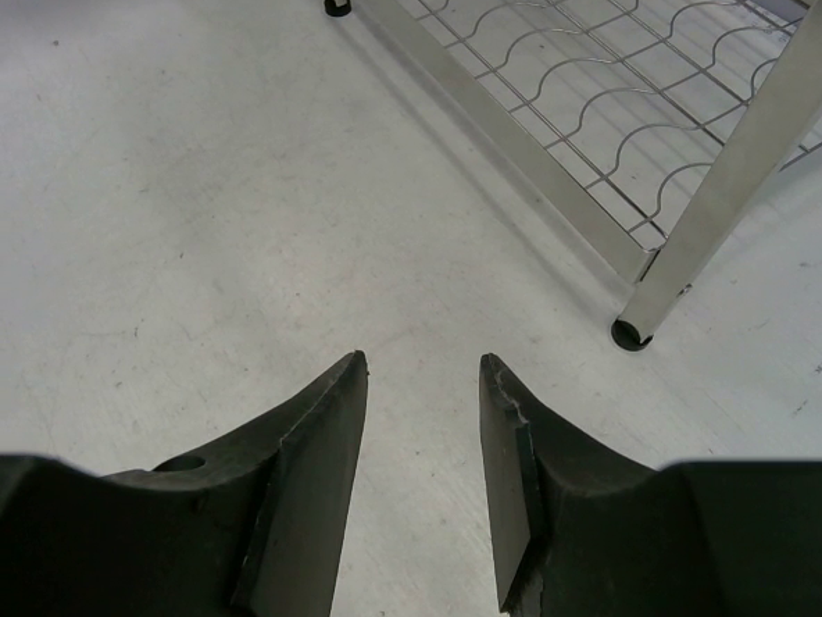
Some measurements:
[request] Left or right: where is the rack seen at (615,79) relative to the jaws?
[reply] right
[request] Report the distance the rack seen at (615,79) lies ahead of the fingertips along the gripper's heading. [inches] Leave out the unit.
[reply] 13.1
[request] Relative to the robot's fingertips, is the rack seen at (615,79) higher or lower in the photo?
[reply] higher
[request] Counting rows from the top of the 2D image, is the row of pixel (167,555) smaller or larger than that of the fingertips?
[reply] larger
